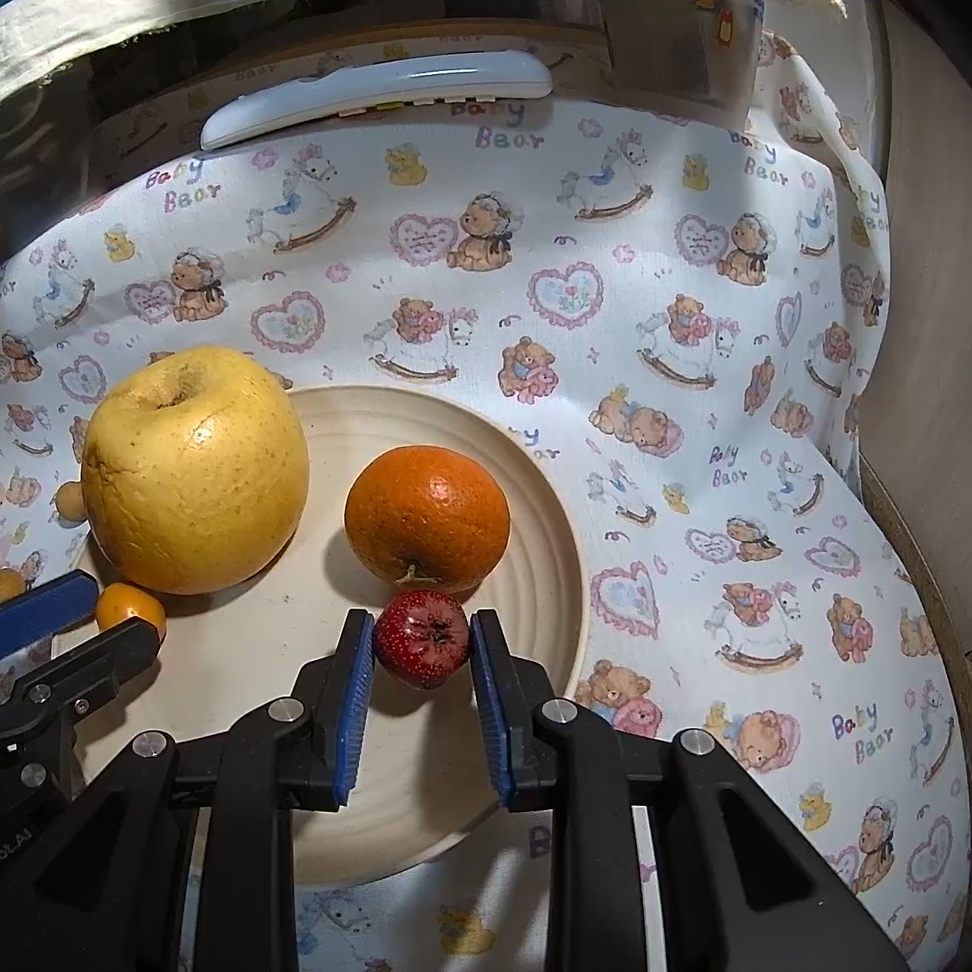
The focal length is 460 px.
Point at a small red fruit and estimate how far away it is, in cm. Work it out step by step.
Location: (422, 637)
Edges: (420, 688), (424, 590)
Apparent size = √((424 − 420)² + (688 − 590)²) = 98 px
Physical size ≈ 2.5 cm
Depth = focal length × physical size / apparent size = 460 × 2.5 / 98 = 11.7 cm
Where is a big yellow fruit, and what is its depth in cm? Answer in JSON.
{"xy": [193, 472], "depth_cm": 12.0}
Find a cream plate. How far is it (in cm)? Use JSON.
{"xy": [271, 673], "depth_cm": 14.1}
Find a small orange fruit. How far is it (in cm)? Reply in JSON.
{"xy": [129, 607], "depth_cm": 13.7}
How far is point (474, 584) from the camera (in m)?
0.14
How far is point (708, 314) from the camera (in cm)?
17.4
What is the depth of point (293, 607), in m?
0.16
